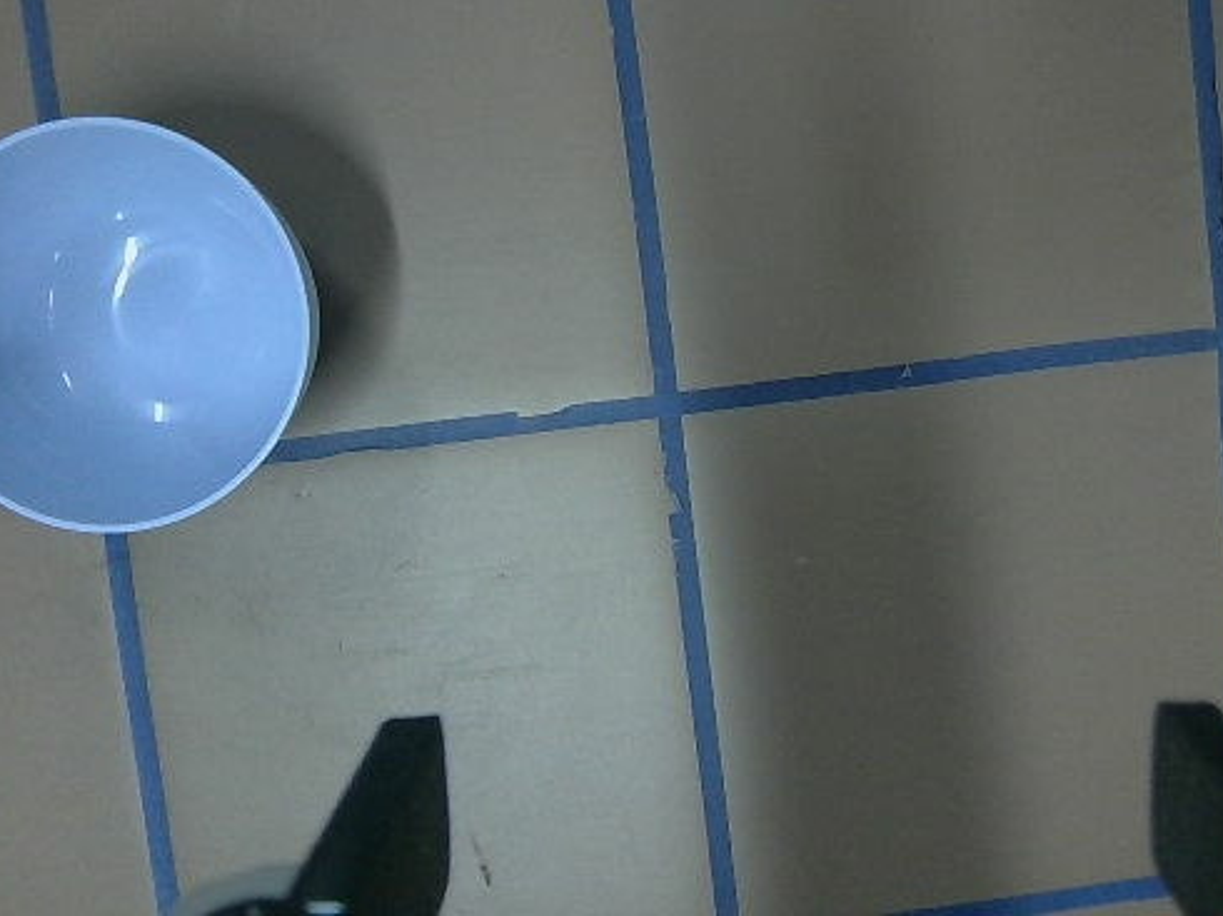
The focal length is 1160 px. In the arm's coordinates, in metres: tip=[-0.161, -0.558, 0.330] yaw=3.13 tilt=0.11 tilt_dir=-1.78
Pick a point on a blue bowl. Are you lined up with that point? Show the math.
Blue bowl: pixel (111, 330)
Spot straight below the gripper: (720, 451)
Gap right in the picture ~ -0.252 m
Gap up in the picture ~ 0.056 m
Picture right, in the arm's axes = (cos(yaw), sin(yaw)) = (cos(3.13), sin(3.13)) = (-1.000, 0.012)
Picture up, in the arm's axes = (-sin(yaw), cos(yaw)) = (-0.012, -1.000)
Move = gap right * picture right + gap up * picture up = -0.252 * (-1.000, 0.012) + 0.056 * (-0.012, -1.000) = (0.251, -0.059) m
New position = tip + move = (-0.161, -0.558) + (0.251, -0.059) = (0.090, -0.617) m
Distance to move = sqrt(0.251**2 + (-0.059)**2) = 0.258 m
Lined up (within 0.02 m)? 0.258 >= 0.02, so no
